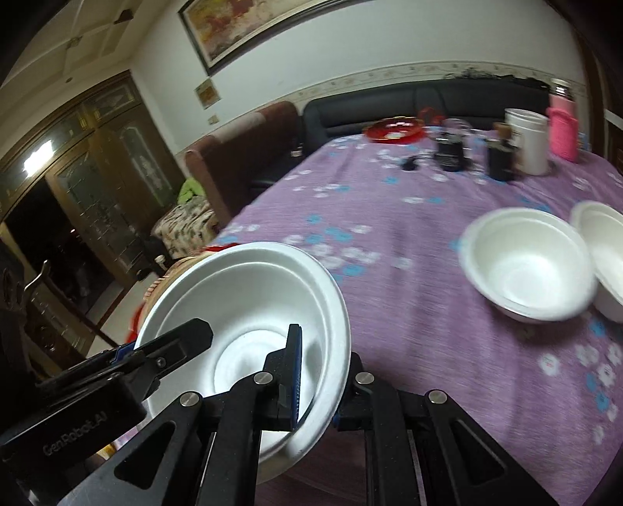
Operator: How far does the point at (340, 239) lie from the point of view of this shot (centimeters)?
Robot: 30.1 centimeters or so.
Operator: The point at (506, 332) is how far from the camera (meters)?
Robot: It's 0.137 meters away.
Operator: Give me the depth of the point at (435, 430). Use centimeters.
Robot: 4.9 centimeters or so.
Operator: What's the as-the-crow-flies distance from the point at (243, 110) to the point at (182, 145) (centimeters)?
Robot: That's roughly 128.9 centimeters.
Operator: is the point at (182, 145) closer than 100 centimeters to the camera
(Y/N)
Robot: N
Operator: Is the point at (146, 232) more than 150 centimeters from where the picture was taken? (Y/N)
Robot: Y
